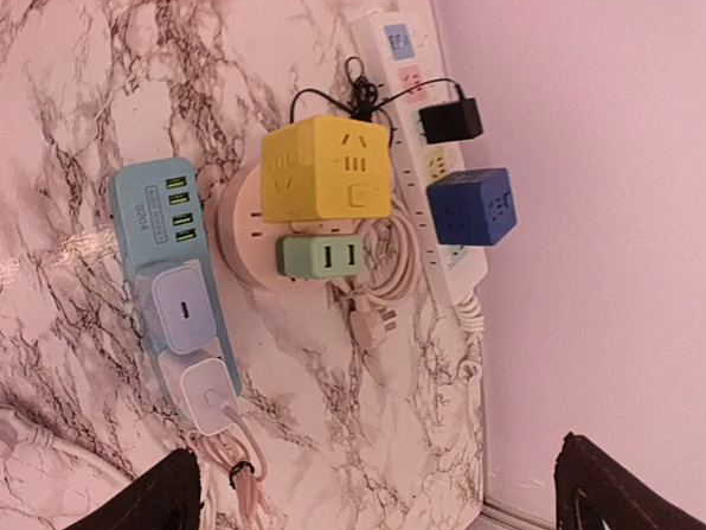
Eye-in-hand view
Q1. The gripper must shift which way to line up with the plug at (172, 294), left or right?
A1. left

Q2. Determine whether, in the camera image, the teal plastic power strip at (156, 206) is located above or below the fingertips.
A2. above

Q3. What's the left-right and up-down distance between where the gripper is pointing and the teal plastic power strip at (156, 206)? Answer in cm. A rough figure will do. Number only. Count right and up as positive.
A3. (-12, +3)

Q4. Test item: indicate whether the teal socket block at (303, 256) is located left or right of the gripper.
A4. left

